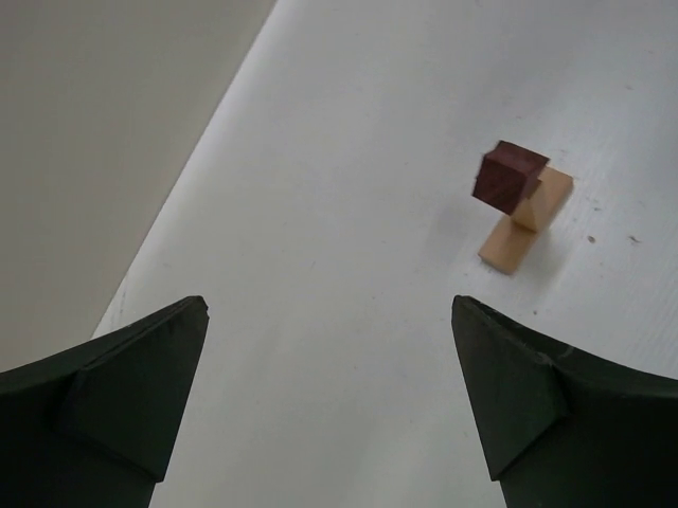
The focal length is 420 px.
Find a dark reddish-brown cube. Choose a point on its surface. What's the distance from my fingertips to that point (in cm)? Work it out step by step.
Where the fingertips would meet: pixel (325, 305), depth ≈ 14.9 cm
Dark reddish-brown cube: pixel (506, 179), depth ≈ 24.0 cm
Ahead = object depth - fingertip depth = 24.0 - 14.9 = 9.1 cm
Right of the fingertips ≈ 10.2 cm
Down from the fingertips ≈ -6.3 cm
Straight-line distance = sqrt(ahead^2 + right^2 + down^2) = sqrt(9.1^2 + 10.2^2 + (-6.3)^2) = 15.1 cm
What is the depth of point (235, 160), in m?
0.527
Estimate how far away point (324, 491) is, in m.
0.370
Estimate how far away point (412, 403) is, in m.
0.352
